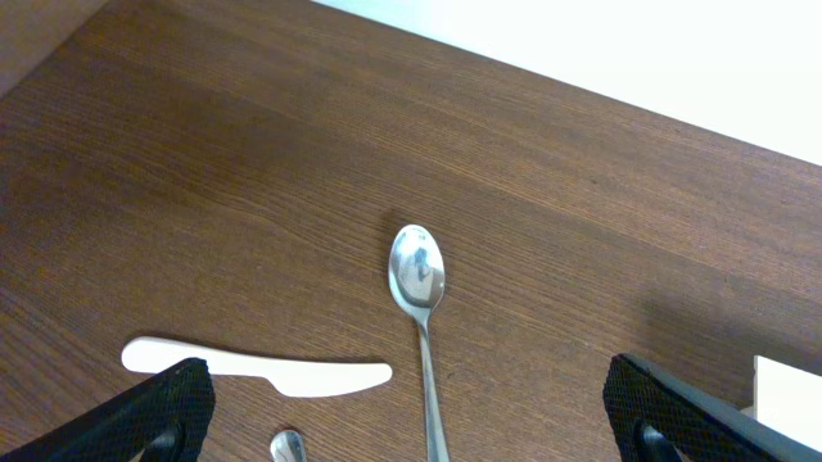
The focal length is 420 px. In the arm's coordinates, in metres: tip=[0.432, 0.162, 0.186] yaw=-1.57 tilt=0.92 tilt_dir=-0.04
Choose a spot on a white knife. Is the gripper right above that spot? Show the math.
White knife: at (303, 379)
Spot straight below the gripper: (392, 419)
Error right in the image: about -0.060 m
Error up in the image: about 0.024 m
Image right, in the arm's axes = (cos(yaw), sin(yaw)) = (cos(-1.57), sin(-1.57)) = (0.001, -1.000)
Image up, in the arm's axes = (-sin(yaw), cos(yaw)) = (1.000, 0.001)
Move = error right * image right + error up * image up = -0.060 * (0.001, -1.000) + 0.024 * (1.000, 0.001) = (0.024, 0.060) m
Goal = tip + move = (0.432, 0.162) + (0.024, 0.060) = (0.456, 0.222) m
Length of the move = sqrt(0.024^2 + 0.060^2) = 0.065 m
Lined up (within 0.02 m)? 0.065 >= 0.02, so no
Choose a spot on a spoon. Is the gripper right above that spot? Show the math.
Spoon: at (415, 262)
Spot straight below the gripper: (392, 419)
Error right in the image: about 0.012 m
Error up in the image: about 0.102 m
Image right, in the arm's axes = (cos(yaw), sin(yaw)) = (cos(-1.57), sin(-1.57)) = (0.001, -1.000)
Image up, in the arm's axes = (-sin(yaw), cos(yaw)) = (1.000, 0.001)
Move = error right * image right + error up * image up = 0.012 * (0.001, -1.000) + 0.102 * (1.000, 0.001) = (0.102, -0.012) m
Goal = tip + move = (0.432, 0.162) + (0.102, -0.012) = (0.534, 0.150) m
Length of the move = sqrt(0.102^2 + (-0.012)^2) = 0.103 m
Lined up (within 0.02 m)? 0.103 >= 0.02, so no
